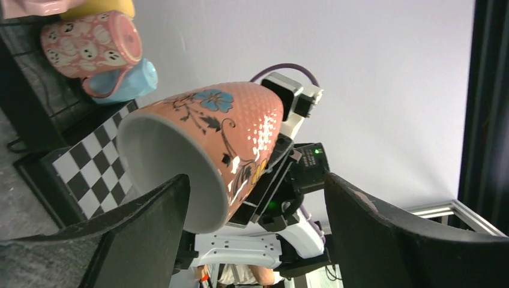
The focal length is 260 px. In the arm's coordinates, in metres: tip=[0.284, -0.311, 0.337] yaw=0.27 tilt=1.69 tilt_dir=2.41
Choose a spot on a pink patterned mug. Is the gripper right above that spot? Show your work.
Pink patterned mug: at (90, 44)
Spot straight below the gripper: (252, 177)
Offset right in the picture ≈ -0.147 m
Offset up in the picture ≈ 0.279 m
Picture right, in the arm's axes = (cos(yaw), sin(yaw)) = (cos(0.27), sin(0.27)) = (0.964, 0.267)
Picture up, in the arm's axes = (-sin(yaw), cos(yaw)) = (-0.267, 0.964)
Move = offset right × picture right + offset up × picture up = -0.147 × (0.964, 0.267) + 0.279 × (-0.267, 0.964) = (-0.216, 0.230) m
Goal = tip + move = (0.284, -0.311) + (-0.216, 0.230) = (0.068, -0.081) m
Distance to move = √((-0.216)² + 0.230²) = 0.316 m
Lined up (within 0.02 m)? 0.316 ≥ 0.02, so no
